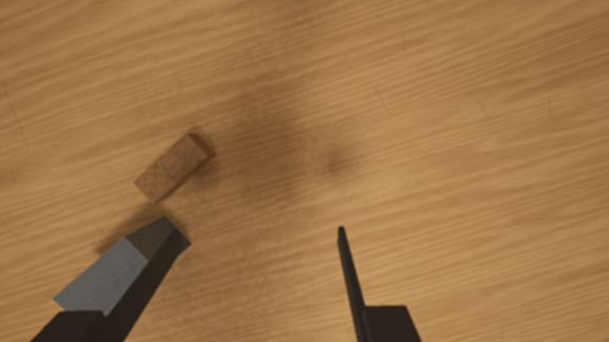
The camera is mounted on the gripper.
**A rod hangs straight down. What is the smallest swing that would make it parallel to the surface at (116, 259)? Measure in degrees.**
about 90°

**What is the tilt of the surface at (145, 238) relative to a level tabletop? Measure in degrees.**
about 90°

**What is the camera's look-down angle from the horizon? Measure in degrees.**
about 84°

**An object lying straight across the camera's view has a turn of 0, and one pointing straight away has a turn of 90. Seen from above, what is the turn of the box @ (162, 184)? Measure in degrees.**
about 40°

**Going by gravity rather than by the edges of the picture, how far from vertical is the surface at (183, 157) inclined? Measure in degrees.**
about 90°

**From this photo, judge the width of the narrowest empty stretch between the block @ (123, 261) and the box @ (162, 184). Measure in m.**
about 0.014 metres

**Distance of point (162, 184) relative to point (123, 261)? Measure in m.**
about 0.055 metres

